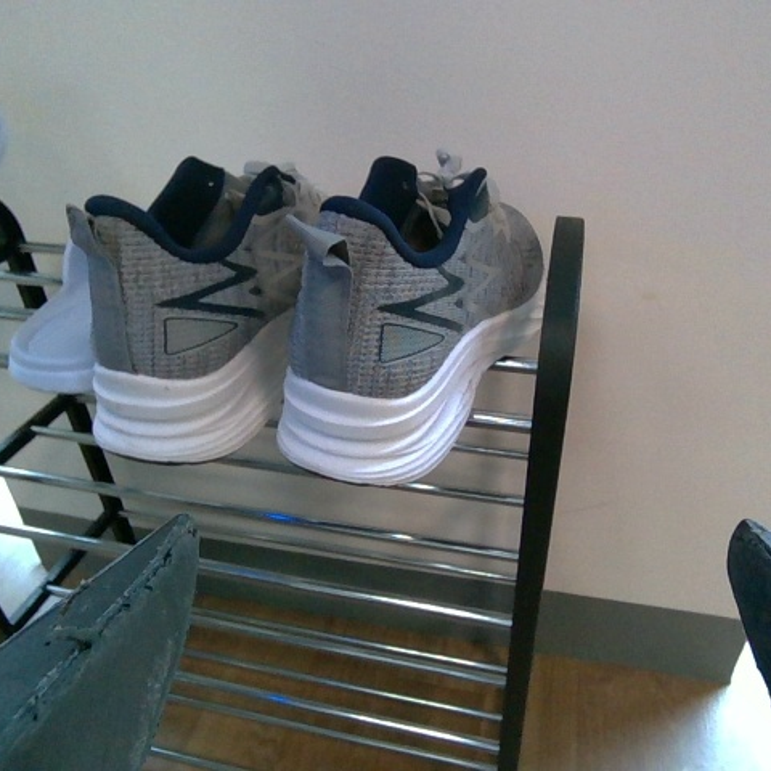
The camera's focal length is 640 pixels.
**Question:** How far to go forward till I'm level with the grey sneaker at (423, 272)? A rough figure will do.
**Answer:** The approach depth from the fingertips to the grey sneaker at (423, 272) is about 18 centimetres.

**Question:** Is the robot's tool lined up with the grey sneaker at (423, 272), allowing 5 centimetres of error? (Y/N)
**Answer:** Y

